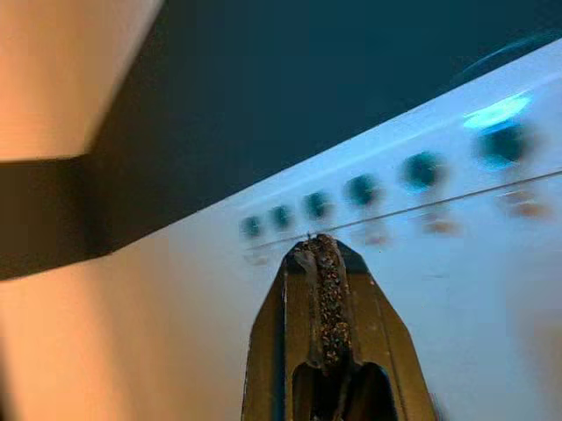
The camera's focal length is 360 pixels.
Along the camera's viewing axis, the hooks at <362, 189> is 20.2 cm out.
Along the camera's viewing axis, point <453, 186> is 16.6 cm out.
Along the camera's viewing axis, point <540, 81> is 13.3 cm out.
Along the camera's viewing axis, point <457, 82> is 15.5 cm out.
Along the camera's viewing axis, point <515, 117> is 14.0 cm out.
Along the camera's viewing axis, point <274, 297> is 8.0 cm out.
